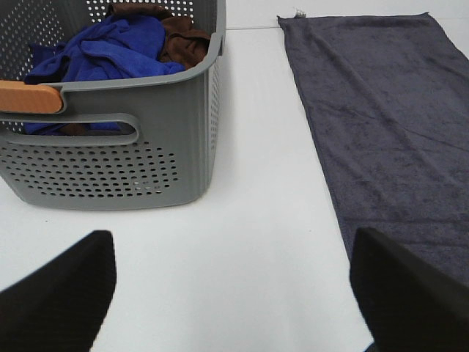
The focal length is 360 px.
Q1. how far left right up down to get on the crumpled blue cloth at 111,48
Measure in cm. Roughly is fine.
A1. Left by 15 cm, then up by 4 cm.

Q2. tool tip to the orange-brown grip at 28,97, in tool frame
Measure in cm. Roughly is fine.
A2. Left by 15 cm, then up by 2 cm, then forward by 17 cm.

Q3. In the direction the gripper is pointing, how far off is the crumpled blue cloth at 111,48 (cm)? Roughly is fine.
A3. About 40 cm.

